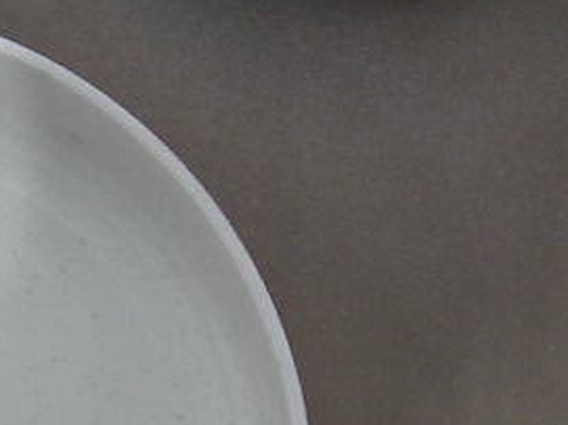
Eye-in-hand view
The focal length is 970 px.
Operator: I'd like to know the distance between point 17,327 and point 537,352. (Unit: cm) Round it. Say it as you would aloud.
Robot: Twelve centimetres
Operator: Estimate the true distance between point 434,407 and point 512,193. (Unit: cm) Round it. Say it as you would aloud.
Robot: Five centimetres
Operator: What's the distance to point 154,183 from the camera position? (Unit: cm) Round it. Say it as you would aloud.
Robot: Twenty centimetres
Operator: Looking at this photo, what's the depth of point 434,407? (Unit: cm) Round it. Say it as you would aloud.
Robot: Twenty-two centimetres
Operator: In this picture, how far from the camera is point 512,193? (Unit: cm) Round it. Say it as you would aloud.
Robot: Twenty-two centimetres
